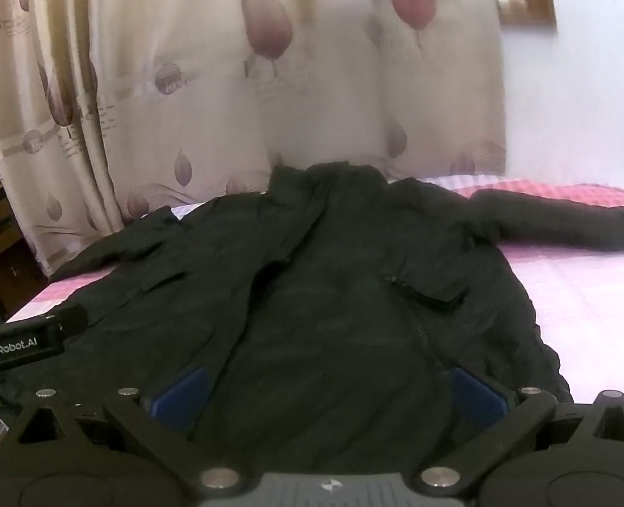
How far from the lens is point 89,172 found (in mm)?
824

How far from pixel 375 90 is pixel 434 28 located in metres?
0.17

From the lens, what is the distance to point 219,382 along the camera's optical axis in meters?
0.29

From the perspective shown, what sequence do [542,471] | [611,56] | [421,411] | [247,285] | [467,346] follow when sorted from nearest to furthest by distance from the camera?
[542,471]
[421,411]
[467,346]
[247,285]
[611,56]

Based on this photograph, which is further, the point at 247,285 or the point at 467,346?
the point at 247,285

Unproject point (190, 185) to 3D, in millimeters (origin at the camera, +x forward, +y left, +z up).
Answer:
(882, 297, 169)

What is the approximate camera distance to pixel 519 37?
0.55 m

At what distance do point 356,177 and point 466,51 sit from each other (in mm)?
321

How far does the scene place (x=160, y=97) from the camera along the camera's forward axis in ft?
2.54

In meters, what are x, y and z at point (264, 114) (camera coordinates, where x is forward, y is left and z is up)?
(0.713, 0.096, 0.277)

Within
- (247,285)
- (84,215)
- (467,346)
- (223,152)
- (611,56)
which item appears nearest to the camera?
(467,346)

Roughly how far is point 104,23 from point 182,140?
36.3 centimetres

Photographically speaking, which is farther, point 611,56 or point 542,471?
point 611,56

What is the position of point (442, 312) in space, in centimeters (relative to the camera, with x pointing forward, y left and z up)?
(31.7, -11.5, -5.1)

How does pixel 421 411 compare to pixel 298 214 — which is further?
pixel 298 214

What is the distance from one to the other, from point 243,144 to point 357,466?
0.73 meters

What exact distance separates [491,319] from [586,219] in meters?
0.26

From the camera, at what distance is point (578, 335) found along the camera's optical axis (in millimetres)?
265

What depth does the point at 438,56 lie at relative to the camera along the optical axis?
58.5cm

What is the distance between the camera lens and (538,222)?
0.41m

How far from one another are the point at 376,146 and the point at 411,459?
2.082ft

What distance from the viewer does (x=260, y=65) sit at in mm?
645

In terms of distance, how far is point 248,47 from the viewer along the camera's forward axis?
64.1cm
